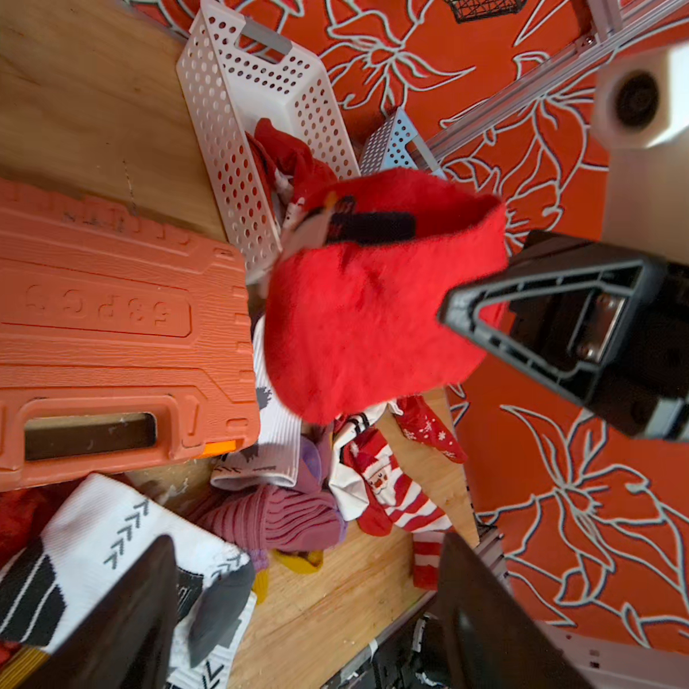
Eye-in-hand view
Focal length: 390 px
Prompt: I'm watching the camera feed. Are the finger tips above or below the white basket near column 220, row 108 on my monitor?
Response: The finger tips appear below the white basket near column 220, row 108 in the image.

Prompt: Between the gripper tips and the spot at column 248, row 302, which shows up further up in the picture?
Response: In the picture, the spot at column 248, row 302 appears further up.

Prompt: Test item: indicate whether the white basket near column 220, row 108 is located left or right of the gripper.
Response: I'd say left.

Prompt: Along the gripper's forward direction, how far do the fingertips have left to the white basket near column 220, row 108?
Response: I'd say 412mm.

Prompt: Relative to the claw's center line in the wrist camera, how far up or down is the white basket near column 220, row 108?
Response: 102mm up in the tool frame.

